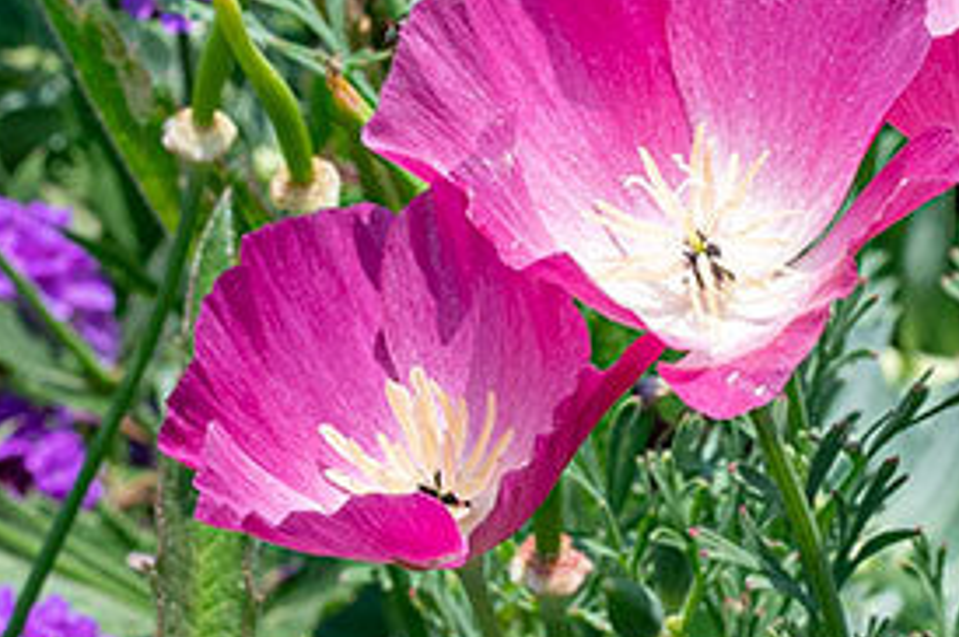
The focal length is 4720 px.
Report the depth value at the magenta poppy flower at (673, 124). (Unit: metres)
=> 0.421 metres.
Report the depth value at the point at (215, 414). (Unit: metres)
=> 0.420 metres.
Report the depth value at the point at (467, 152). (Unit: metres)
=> 0.410 metres.
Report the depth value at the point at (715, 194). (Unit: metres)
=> 0.419 metres.
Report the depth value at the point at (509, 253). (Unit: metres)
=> 0.407 metres.
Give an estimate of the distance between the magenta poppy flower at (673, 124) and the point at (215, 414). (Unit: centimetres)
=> 4.8 centimetres.
